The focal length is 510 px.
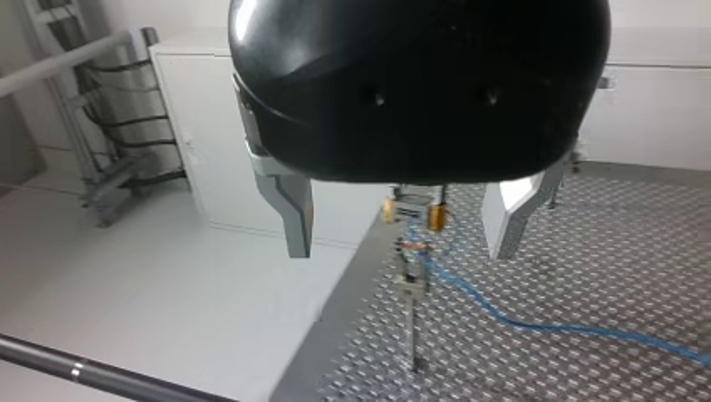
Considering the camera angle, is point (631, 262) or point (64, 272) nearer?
point (631, 262)

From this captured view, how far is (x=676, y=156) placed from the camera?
1.265 m

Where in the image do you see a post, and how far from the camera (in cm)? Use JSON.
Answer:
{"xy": [411, 309], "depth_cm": 50.5}

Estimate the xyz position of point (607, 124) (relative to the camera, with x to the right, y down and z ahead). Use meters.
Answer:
(0.620, -0.219, 1.279)

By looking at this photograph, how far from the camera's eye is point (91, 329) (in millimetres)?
1619

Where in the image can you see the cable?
(522, 324)

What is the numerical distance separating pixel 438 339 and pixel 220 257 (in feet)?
4.726

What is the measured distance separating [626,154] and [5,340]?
134.5 cm

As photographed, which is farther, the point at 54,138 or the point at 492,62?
the point at 54,138

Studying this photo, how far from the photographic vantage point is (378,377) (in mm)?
544

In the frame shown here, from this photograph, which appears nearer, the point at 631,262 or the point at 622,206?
the point at 631,262

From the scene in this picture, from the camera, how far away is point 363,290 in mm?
660

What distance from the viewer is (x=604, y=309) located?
1.977ft

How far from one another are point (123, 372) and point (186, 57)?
126.8 cm

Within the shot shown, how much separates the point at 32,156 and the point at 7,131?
0.182 meters

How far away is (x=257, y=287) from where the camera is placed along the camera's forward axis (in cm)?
173.7

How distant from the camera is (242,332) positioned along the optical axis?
156.9 centimetres

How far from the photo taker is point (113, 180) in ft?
6.888

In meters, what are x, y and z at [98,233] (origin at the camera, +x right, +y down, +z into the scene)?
(-1.066, 0.087, 2.087)
